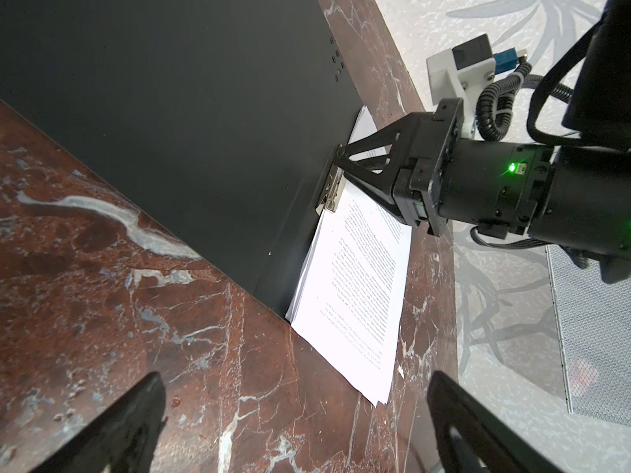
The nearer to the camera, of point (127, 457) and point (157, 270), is point (127, 457).
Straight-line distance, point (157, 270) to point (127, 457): 3.4 inches.
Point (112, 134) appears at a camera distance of 5.1 inches.
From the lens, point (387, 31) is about 19.7 inches away.
